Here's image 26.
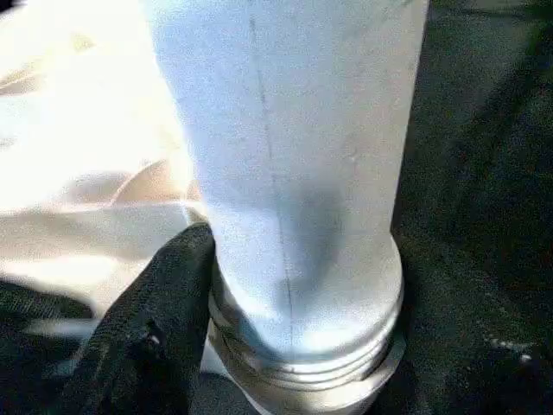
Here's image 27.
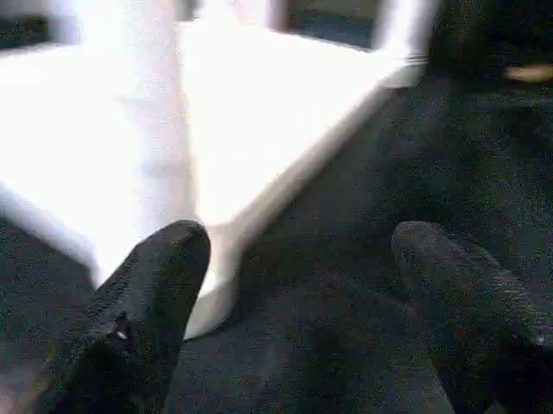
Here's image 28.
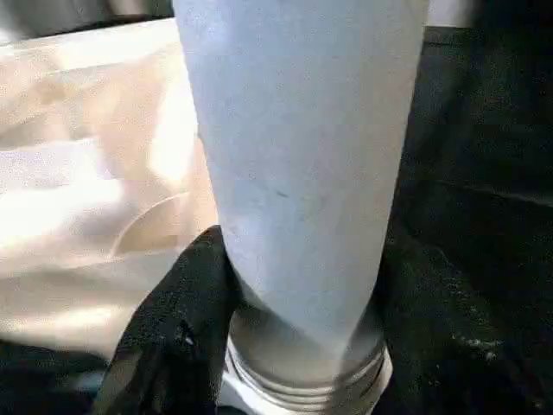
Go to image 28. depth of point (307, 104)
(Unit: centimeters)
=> Roughly 4.7 cm.
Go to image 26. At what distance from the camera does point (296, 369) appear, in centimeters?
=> 8.1 cm.
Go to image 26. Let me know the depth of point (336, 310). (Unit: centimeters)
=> Estimated at 7.6 cm.
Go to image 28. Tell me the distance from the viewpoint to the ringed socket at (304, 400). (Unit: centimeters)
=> Close to 8.2 cm.
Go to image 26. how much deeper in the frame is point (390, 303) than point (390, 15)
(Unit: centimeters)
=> 3.5 cm farther.
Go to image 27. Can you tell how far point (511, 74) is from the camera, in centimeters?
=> 59.8 cm from the camera.
